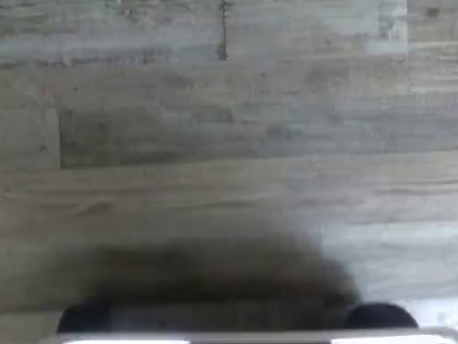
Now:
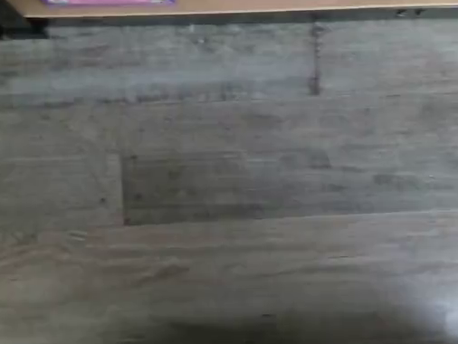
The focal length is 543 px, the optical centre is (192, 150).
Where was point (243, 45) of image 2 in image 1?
[163, 17]
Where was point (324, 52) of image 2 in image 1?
[230, 23]
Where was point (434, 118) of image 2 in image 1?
[318, 81]
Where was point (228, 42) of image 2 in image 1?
[150, 13]
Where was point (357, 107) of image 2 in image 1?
[256, 71]
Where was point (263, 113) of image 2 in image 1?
[179, 75]
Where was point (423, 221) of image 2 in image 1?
[306, 165]
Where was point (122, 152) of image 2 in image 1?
[59, 107]
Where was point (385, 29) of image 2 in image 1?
[280, 6]
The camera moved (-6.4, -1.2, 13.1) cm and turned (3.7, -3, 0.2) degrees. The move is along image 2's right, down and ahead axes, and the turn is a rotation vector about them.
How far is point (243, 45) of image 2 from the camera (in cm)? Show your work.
Match in image 1: (163, 17)
Lens distortion: small
Without the rotation = (163, 17) rotated by (-3.7, 3, -0.2) degrees = (191, 54)
Parallax in x = 191 - 243 = -52 px
Pixels from centre = 191 - 192 = -1 px
Depth = (focal length · move right - pixels from centre · move ahead) / parallax = (543 · (-6.4) - (-1) · 13.1) / (-52) = (-3475.2 - (-13.1)) / (-52) = -3462.1 / (-52) = 66.6 cm
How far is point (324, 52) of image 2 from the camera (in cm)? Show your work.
Match in image 1: (230, 23)
Lens distortion: small
Without the rotation = (230, 23) rotated by (-3.7, 3, -0.2) degrees = (258, 59)
Parallax in x = 258 - 324 = -66 px
Pixels from centre = 258 - 192 = 66 px
Depth = (focal length · move right - pixels from centre · move ahead) / parallax = (543 · (-6.4) - 66 · 13.1) / (-66) = (-3475.2 - 864.6) / (-66) = -4339.8 / (-66) = 65.8 cm
